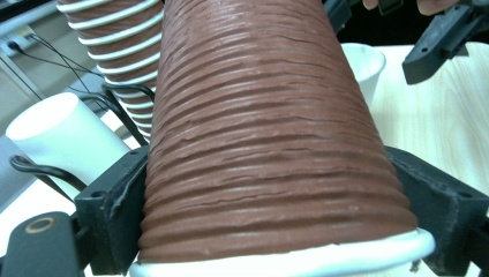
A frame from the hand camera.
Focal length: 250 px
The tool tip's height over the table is 14 centimeters.
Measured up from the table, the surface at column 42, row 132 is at 14 centimeters.
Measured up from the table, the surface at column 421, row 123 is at 0 centimeters.
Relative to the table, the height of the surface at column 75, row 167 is 11 centimeters.
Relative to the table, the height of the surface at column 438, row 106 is 0 centimeters.
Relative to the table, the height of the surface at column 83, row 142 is 12 centimeters.
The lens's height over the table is 23 centimeters.
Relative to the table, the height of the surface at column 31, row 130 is 15 centimeters.
